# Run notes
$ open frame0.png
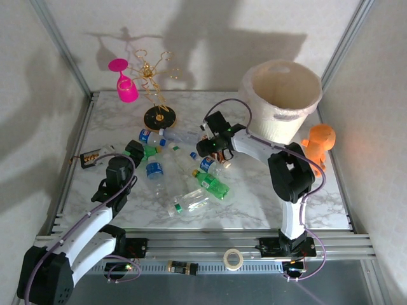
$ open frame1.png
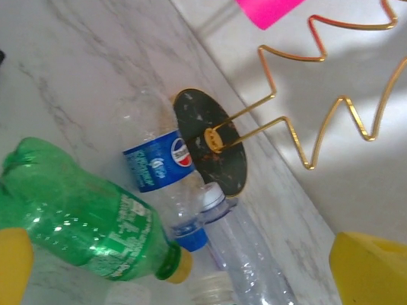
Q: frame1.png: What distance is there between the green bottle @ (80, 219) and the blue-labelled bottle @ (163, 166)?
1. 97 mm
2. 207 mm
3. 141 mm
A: 1
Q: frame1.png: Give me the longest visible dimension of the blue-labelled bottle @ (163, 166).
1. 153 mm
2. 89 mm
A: 1
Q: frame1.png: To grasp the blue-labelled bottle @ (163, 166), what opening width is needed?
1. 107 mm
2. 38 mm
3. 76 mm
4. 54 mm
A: 4
